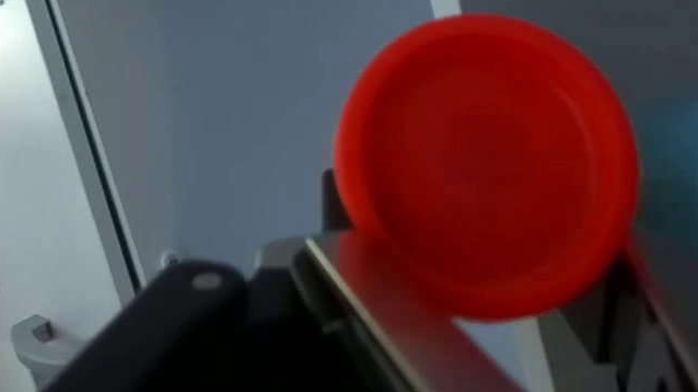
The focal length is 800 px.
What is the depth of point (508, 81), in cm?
13.1
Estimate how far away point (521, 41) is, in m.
0.13
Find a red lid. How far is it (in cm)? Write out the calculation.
Location: (486, 170)
Edge pixels: (376, 58), (608, 265)
Apparent span = sqrt((608 - 376)**2 + (265 - 58)**2) = 311 px
Physical span ~ 4.7 cm
Distance = focal length * physical span / apparent span = 800 * 4.7 / 311 = 12.1 cm
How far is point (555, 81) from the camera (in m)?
0.13
